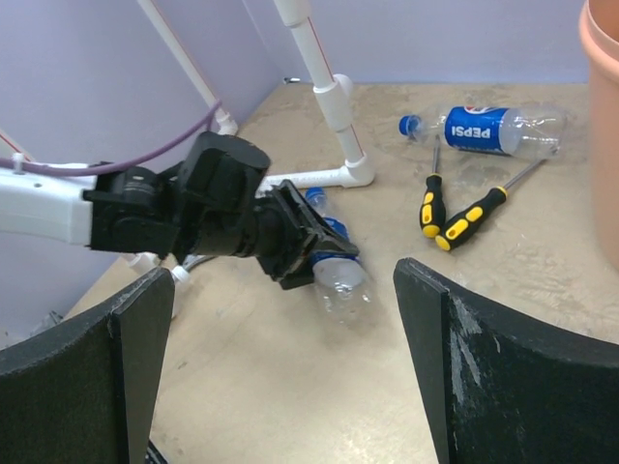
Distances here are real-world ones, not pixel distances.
Distance (the spot at <112, 60>, the spot at <116, 264>) - 39.0cm
depth of the spot at <363, 121> - 87.1cm
the spot at <112, 60> depth estimate - 75.4cm
